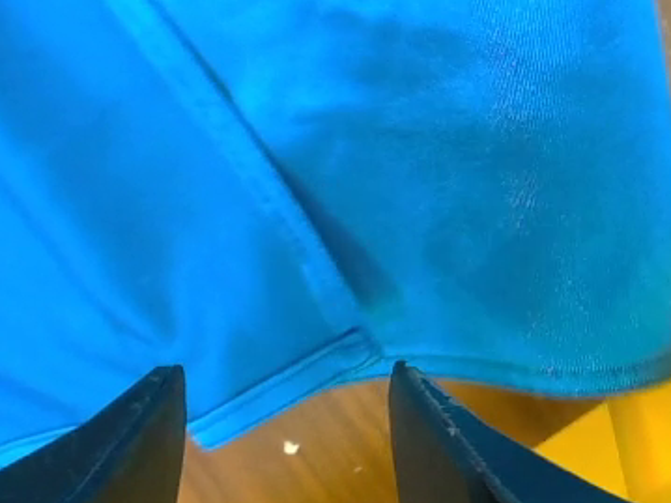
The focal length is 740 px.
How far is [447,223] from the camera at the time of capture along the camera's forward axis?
0.565 ft

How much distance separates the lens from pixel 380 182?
171 mm

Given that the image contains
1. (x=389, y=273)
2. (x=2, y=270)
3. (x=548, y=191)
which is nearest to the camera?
(x=548, y=191)

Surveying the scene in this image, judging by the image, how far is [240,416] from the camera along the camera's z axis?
0.207 meters

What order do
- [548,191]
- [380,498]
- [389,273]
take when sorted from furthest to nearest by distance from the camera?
[380,498] → [389,273] → [548,191]

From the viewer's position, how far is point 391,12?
0.152 metres

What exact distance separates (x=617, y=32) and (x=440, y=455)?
94 millimetres

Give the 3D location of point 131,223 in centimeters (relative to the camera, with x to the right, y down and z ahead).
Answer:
(-5.2, -0.7, 18.7)

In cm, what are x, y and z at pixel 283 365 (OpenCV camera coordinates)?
(-1.4, 3.1, 19.8)

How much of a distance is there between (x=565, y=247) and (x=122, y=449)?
4.14 inches

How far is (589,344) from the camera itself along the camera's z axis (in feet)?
0.518

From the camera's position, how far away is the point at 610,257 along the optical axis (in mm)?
156

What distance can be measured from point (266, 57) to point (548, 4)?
0.058m

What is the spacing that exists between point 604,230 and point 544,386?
0.036 meters

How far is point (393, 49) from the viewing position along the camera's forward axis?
15.6 centimetres

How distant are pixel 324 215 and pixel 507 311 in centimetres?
4.8

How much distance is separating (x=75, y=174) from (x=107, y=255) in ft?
0.077

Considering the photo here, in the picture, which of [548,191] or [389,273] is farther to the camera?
[389,273]

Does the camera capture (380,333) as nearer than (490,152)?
No

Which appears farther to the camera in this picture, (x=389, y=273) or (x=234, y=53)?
(x=389, y=273)

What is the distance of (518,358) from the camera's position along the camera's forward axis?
0.553 ft

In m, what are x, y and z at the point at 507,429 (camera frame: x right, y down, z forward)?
(0.047, 0.049, 0.201)

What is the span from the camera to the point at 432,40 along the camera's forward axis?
0.153 metres
